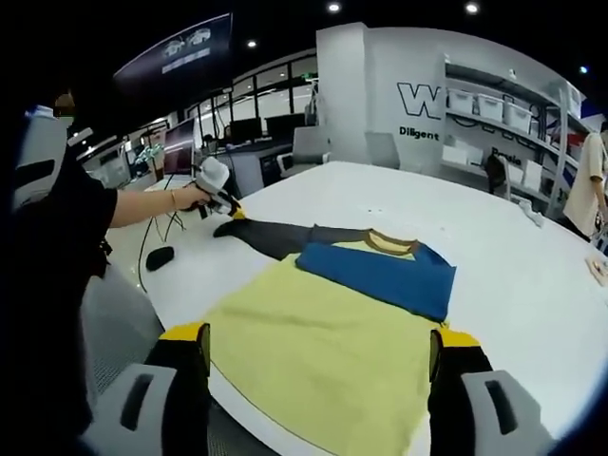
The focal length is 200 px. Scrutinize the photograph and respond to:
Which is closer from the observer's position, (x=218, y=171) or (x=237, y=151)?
(x=218, y=171)

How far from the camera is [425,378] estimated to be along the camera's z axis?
18.5 cm

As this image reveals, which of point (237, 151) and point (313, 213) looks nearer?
point (313, 213)

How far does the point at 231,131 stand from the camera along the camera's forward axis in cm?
234.7

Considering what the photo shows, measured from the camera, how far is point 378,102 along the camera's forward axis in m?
2.103

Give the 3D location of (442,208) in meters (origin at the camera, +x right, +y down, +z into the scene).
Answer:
(0.441, -0.103, 0.595)

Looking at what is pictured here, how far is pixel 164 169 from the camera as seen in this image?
70.5cm

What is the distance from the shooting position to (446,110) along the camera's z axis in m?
1.307

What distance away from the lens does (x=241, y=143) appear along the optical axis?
2566 mm

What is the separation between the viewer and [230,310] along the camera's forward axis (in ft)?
1.006

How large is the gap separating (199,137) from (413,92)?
5685mm

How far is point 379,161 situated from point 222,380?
6.812ft

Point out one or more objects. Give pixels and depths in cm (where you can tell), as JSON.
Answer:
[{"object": "white desk", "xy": [533, 275]}, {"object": "garment", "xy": [324, 351], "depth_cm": 24.3}]

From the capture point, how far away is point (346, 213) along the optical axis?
0.586m

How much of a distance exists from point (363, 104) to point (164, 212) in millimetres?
2499

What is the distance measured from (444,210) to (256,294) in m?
0.631

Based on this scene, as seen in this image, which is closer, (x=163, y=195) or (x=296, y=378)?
(x=296, y=378)

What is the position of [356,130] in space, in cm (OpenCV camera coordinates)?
(51.8, -136.5, 225.1)
